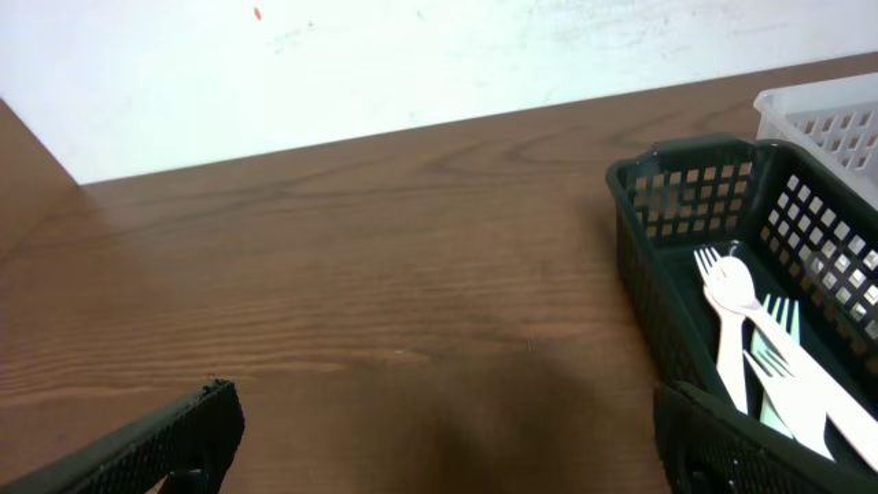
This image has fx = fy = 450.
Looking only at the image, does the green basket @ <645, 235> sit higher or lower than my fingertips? In the image, the green basket @ <645, 235> appears higher than the fingertips.
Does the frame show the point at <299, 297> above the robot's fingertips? Yes.
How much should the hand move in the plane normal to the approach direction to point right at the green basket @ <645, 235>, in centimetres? Shift 12.4 cm right and 4.1 cm down.
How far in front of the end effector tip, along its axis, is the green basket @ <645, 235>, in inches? It's 7.0 in.
